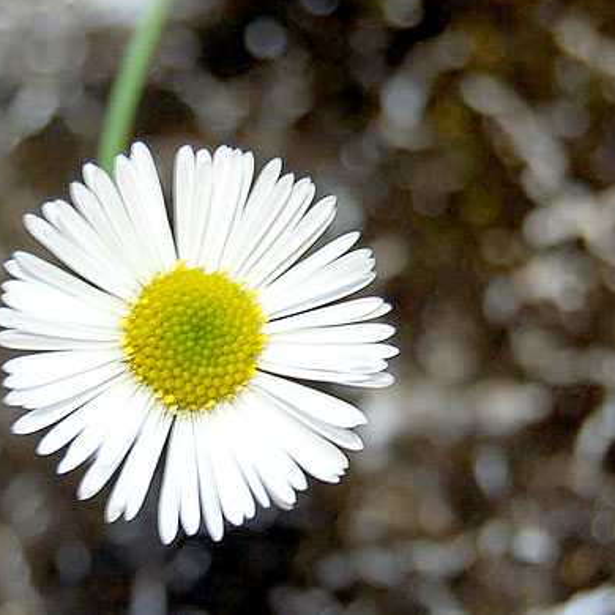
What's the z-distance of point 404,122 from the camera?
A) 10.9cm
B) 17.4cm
A

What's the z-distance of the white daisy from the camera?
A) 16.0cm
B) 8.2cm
B

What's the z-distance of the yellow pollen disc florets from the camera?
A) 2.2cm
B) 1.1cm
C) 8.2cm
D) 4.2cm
C

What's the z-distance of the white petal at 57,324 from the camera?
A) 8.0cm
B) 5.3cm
A

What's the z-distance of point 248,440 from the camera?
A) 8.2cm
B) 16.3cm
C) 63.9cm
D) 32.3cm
A

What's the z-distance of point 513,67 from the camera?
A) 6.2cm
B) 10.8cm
B

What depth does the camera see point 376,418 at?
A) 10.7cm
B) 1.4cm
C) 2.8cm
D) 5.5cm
A

